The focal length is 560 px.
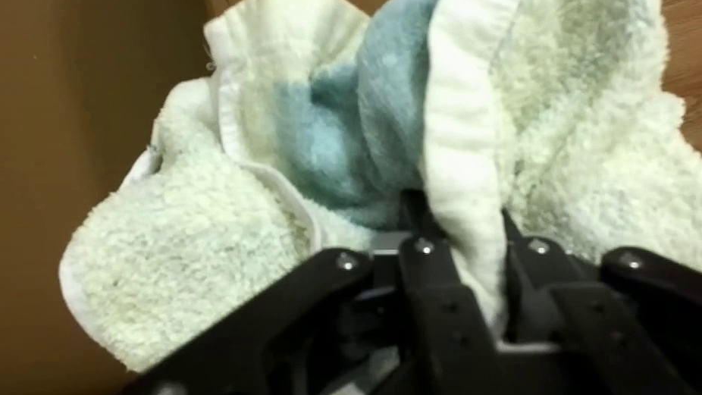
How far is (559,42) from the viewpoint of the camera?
0.14m

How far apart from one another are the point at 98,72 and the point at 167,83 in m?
0.06

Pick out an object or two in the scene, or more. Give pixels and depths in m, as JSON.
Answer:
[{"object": "cloth", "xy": [396, 127], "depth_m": 0.147}, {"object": "sofa", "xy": [1, 167], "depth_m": 0.445}]

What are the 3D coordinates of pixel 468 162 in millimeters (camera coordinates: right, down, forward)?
(28, -8, 134)

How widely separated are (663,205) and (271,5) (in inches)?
4.78

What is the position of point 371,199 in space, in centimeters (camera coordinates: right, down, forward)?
(0.6, 0.0, 16.4)

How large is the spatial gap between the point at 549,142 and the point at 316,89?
6.7 cm

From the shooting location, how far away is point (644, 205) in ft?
0.47

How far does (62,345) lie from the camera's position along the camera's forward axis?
492mm

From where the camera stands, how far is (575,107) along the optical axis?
0.472ft

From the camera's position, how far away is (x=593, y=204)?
14.4cm

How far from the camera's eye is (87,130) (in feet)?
1.41

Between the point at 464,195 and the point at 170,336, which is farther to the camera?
the point at 170,336

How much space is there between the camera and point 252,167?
0.537 feet

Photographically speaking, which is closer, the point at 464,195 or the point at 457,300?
the point at 457,300

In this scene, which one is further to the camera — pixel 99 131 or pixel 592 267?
pixel 99 131

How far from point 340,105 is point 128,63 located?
30.9 centimetres

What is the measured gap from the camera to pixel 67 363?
19.84 inches
